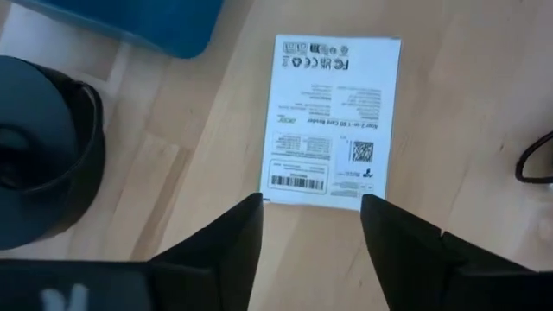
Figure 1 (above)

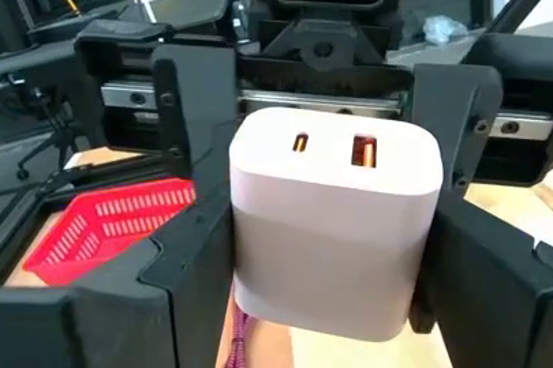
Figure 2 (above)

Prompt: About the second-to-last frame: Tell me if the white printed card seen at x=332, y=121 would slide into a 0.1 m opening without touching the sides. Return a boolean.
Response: true

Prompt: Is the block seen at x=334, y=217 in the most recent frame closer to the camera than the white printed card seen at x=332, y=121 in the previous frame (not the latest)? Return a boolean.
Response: true

